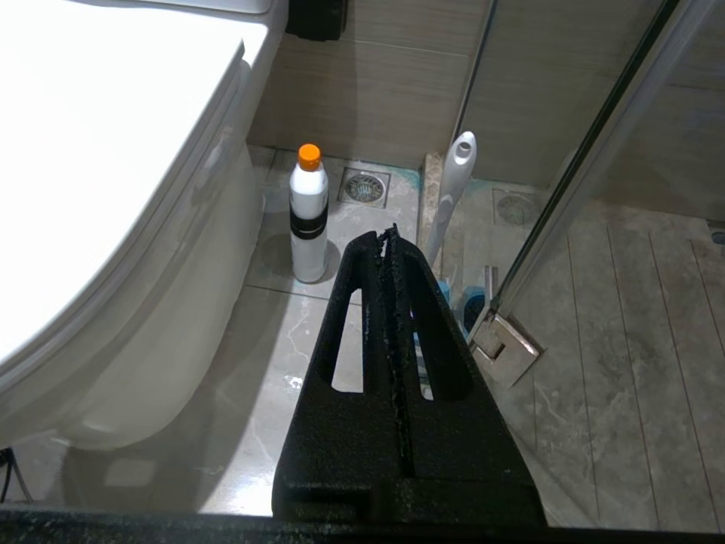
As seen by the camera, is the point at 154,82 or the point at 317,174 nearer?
the point at 154,82

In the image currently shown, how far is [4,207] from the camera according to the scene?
36.7cm

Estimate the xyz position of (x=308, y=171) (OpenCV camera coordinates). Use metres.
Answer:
(-0.080, -0.146, 0.704)

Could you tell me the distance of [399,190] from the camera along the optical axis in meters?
1.042

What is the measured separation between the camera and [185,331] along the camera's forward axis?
70.3cm

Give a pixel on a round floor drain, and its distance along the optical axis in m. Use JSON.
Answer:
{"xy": [365, 187], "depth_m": 1.034}

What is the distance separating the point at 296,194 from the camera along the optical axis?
0.717 m

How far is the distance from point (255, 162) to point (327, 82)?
0.237 m

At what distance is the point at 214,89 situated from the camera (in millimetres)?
482

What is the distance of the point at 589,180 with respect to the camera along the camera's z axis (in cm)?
35.2

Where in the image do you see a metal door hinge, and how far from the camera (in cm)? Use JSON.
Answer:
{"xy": [503, 347], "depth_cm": 51.2}

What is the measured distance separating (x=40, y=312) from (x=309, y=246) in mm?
489

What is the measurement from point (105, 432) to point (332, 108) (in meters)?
0.703

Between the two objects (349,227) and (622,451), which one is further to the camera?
(349,227)

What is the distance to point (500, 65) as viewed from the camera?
0.813 meters

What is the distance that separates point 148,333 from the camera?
24.33 inches

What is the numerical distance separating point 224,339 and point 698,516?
0.743 m

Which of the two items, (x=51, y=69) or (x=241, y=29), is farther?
(x=241, y=29)

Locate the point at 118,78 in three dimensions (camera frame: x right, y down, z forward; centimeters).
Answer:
(-24.4, -19.3, 47.2)
